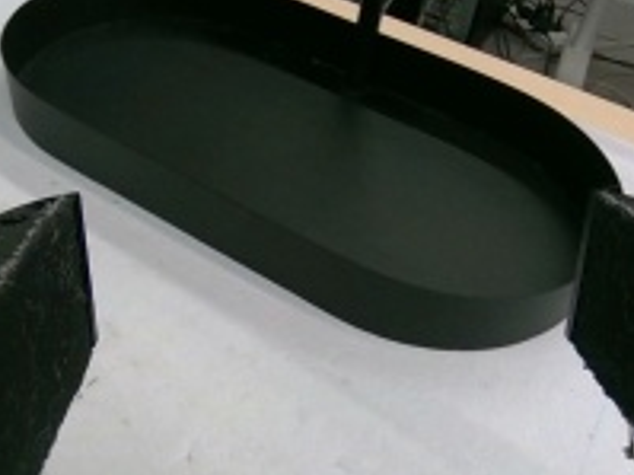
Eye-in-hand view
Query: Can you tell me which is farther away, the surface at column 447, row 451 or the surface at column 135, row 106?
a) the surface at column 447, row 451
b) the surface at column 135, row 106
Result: b) the surface at column 135, row 106
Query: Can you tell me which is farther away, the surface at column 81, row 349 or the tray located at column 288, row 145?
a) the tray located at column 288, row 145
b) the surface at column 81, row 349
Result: a) the tray located at column 288, row 145
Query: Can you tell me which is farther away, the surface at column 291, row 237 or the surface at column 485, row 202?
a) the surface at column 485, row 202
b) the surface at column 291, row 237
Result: a) the surface at column 485, row 202
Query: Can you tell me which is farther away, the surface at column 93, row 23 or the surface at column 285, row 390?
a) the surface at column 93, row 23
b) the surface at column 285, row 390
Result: a) the surface at column 93, row 23
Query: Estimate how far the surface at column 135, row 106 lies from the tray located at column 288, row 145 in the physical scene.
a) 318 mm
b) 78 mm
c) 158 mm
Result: b) 78 mm
